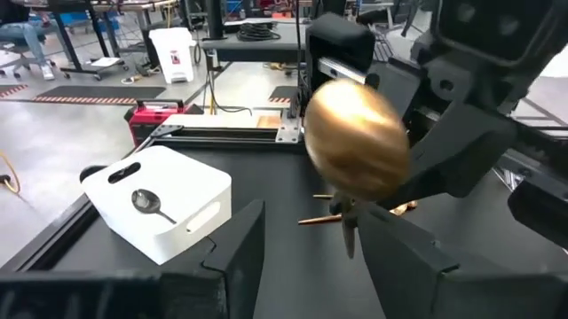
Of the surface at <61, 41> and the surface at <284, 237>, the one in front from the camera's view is the surface at <284, 237>.
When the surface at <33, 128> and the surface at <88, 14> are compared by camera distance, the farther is the surface at <88, 14>.
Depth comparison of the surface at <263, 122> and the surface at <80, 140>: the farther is the surface at <80, 140>.
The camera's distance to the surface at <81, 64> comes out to 3.86 m.
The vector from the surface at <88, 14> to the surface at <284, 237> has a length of 4.65 m.
